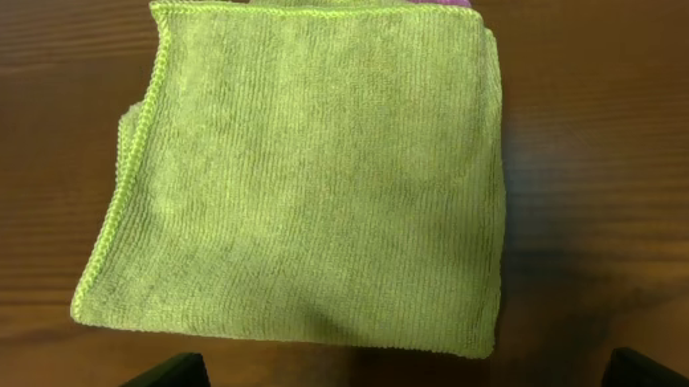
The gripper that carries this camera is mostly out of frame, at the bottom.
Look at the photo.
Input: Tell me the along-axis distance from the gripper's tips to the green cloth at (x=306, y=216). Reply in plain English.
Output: 71 millimeters or so.
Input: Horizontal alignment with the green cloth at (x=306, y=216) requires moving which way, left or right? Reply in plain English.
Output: Should be left.
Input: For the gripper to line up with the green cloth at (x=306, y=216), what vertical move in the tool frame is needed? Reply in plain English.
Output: About 3 millimeters up.
